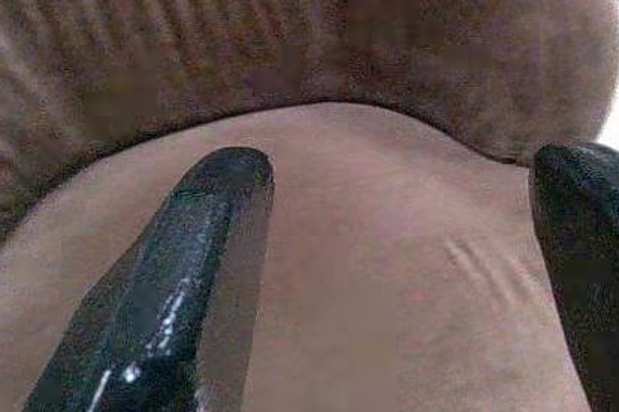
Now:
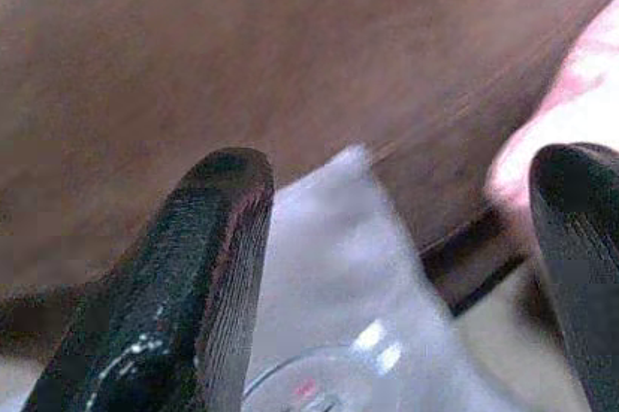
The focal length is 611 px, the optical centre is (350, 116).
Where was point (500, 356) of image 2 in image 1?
out of view
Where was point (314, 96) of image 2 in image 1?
out of view
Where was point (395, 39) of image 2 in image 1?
out of view
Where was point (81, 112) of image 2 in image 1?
out of view
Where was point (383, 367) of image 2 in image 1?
out of view
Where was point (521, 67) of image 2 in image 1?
out of view
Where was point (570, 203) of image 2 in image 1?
on the gripper
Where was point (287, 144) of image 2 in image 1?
out of view
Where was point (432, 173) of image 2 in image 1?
out of view
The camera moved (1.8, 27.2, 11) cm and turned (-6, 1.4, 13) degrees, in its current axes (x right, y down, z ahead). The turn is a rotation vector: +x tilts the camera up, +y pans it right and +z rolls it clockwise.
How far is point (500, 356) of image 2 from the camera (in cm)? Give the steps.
Match in image 1: out of view, so can't triangulate
Depth ≈ 55.8 cm
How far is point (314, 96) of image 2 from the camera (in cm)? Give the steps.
Match in image 1: out of view, so can't triangulate
Depth ≈ 32.1 cm
